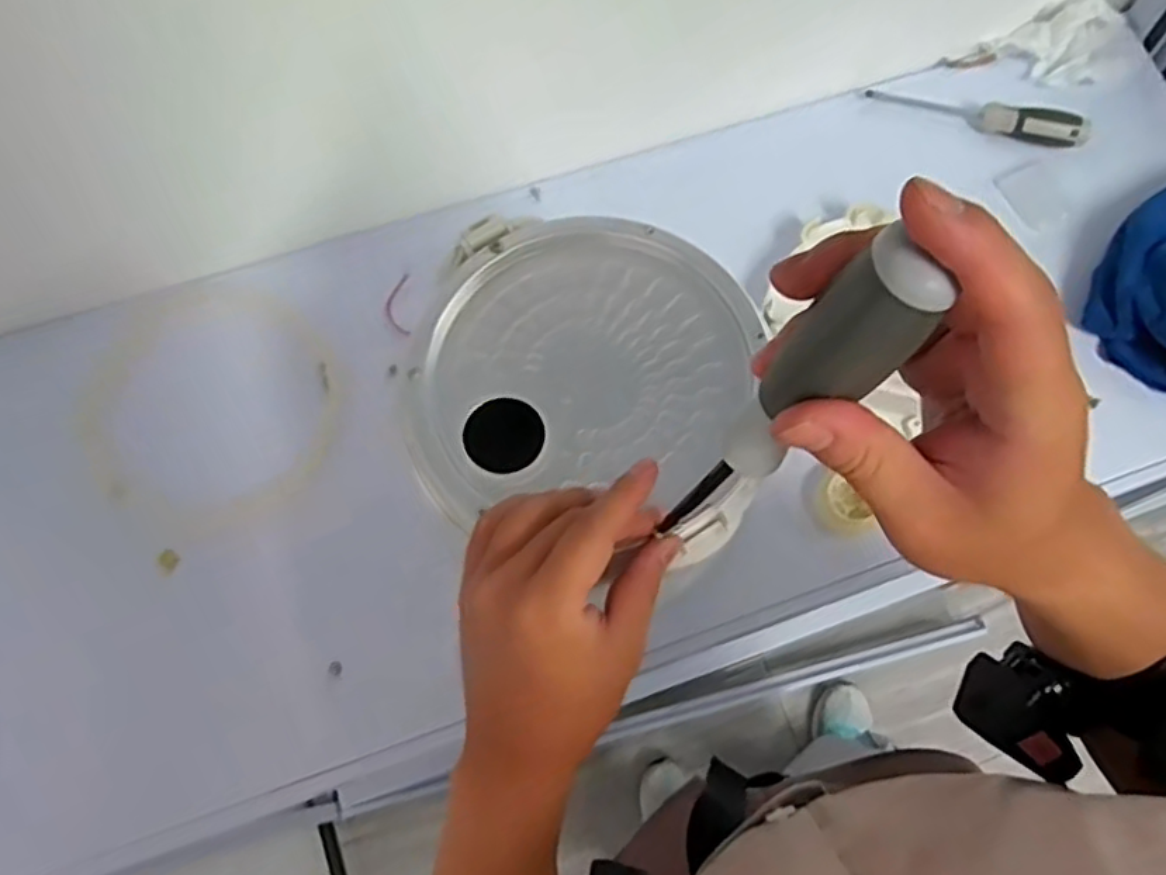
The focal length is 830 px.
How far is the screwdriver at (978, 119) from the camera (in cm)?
70.9
